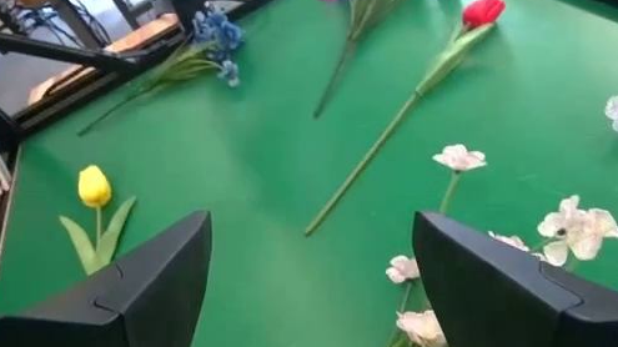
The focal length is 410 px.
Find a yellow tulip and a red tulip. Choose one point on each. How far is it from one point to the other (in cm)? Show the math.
Yellow tulip: at (93, 182), depth: about 45.8 cm
Red tulip: at (481, 11), depth: about 41.9 cm
Gap across the image: about 45.8 cm
Depth gap = 45.8 - 41.9 = 3.9 cm
Straight-line distance = sqrt(gap across the image^2 + depth gap^2) = sqrt(45.8^2 + 3.9^2) = 46.0 cm
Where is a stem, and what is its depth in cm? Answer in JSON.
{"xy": [348, 51], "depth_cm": 49.9}
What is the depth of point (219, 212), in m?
0.402
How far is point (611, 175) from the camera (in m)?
0.288
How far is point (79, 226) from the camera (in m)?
0.432
